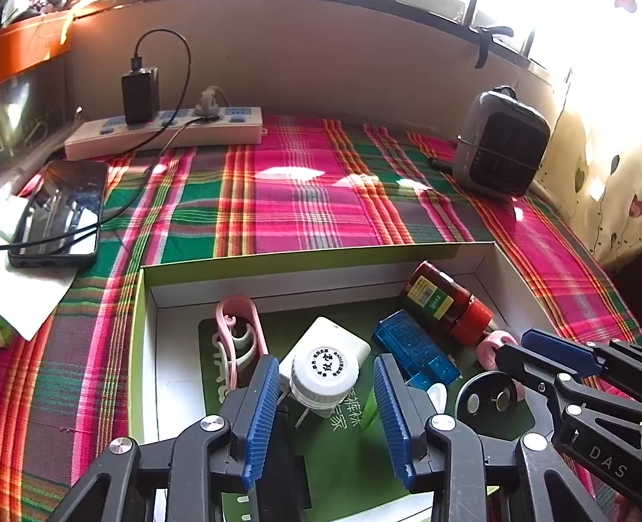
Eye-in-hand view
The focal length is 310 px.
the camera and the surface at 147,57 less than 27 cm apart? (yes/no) no
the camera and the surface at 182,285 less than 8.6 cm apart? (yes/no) no
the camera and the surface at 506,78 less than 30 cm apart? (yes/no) no
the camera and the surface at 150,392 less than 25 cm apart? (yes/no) yes
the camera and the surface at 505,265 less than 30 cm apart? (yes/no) yes
